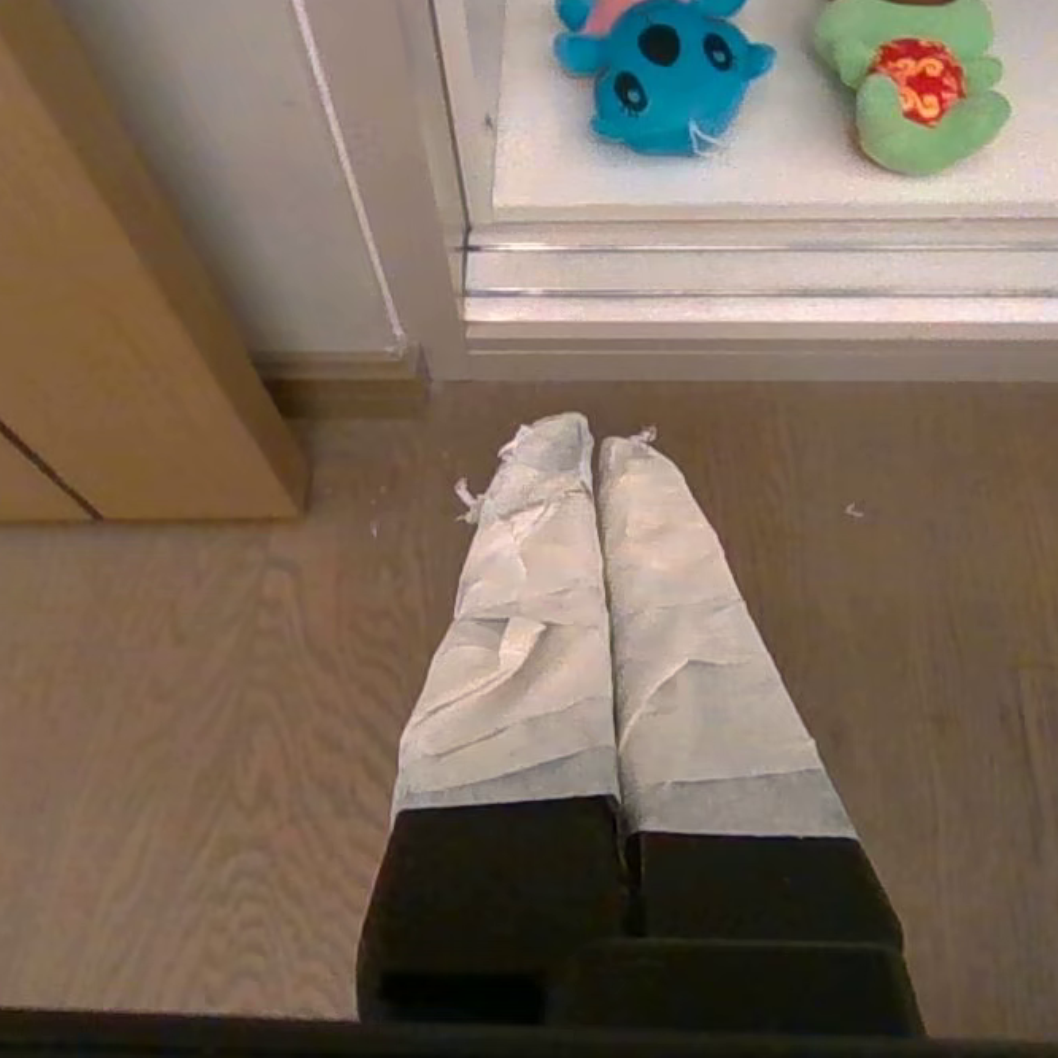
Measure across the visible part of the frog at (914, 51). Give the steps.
Physical size ≈ 11.8 cm
Edge pixels: (846, 83), (990, 16)
Apparent size = √((990 − 846)² + (83 − 16)²) = 159 px
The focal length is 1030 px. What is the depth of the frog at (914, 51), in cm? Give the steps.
Depth = focal length × physical size ÷ apparent size = 1030 × 11.8 ÷ 159 = 76.4 cm
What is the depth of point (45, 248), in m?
0.49
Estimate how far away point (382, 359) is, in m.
0.81
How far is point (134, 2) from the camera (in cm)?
50.7
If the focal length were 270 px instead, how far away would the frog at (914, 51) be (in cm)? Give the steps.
Depth = focal length × physical size ÷ apparent size = 270 × 11.8 ÷ 159 = 20.0 cm
